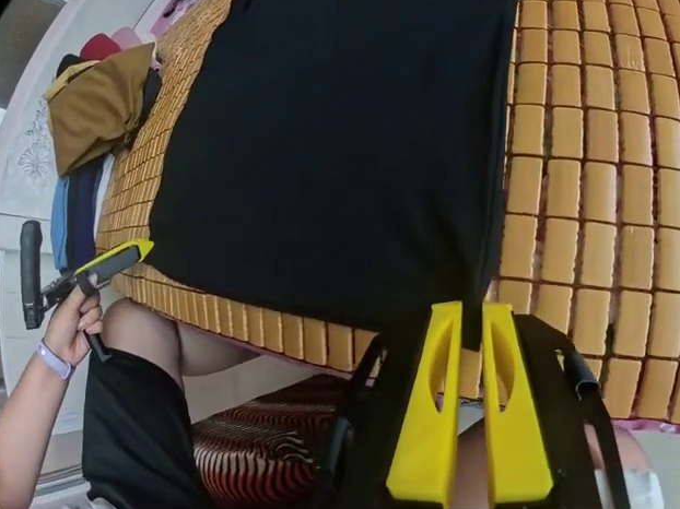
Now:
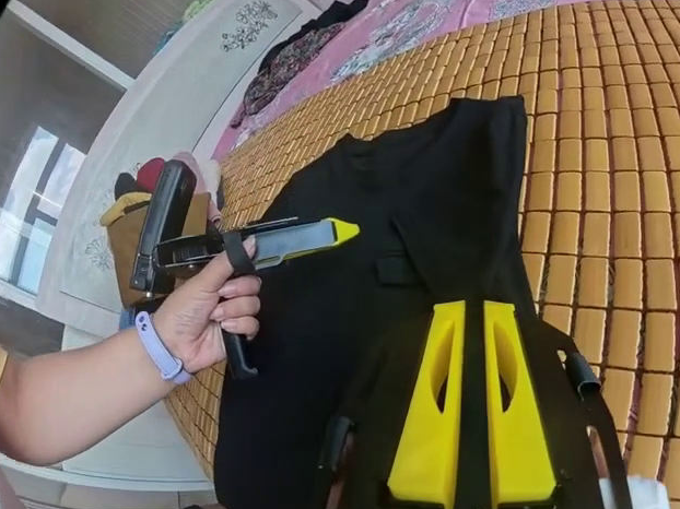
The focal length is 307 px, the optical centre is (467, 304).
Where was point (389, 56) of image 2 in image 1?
out of view
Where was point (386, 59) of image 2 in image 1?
out of view
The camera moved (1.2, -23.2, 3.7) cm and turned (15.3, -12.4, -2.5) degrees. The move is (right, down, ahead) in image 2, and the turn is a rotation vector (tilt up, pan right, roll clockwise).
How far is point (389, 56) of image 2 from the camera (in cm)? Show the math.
In image 1: out of view, so can't triangulate
Depth by eye ≈ 47.9 cm
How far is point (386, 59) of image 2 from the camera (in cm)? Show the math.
In image 1: out of view, so can't triangulate
Depth by eye ≈ 47.7 cm
